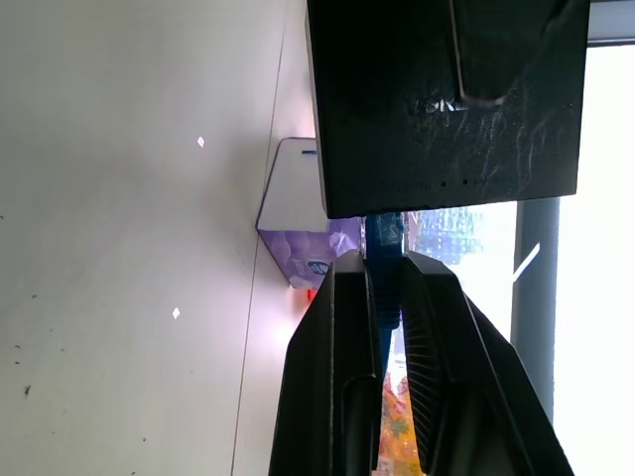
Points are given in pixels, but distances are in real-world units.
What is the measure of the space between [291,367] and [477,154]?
0.165ft

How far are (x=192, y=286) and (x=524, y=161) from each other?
0.22 meters

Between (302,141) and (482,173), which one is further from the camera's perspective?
(302,141)

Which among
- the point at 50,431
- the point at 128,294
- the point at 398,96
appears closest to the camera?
the point at 398,96

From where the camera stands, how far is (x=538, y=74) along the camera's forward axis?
2.69 inches

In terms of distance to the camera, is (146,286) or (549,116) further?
(146,286)

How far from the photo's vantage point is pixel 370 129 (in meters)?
0.07

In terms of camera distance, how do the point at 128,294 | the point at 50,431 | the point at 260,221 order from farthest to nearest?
the point at 260,221 → the point at 128,294 → the point at 50,431

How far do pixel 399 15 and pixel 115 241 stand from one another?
159 millimetres

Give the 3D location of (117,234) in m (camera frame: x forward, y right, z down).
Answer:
(0.179, -0.089, -0.001)

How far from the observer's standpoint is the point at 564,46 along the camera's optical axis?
0.223 feet

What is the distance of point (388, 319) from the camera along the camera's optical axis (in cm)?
9.1

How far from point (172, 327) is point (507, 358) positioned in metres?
0.20

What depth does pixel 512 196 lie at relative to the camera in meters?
0.07

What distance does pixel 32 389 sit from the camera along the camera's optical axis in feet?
0.45

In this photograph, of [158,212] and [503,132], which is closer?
[503,132]

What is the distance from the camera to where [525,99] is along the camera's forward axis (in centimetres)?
6.9

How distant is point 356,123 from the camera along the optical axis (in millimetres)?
68

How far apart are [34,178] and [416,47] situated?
0.13 m

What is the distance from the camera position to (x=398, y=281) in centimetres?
8.8

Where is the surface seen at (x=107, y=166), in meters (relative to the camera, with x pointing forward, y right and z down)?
(0.171, -0.090, -0.032)

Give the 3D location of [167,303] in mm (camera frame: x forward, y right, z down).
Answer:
(223, -83, 38)
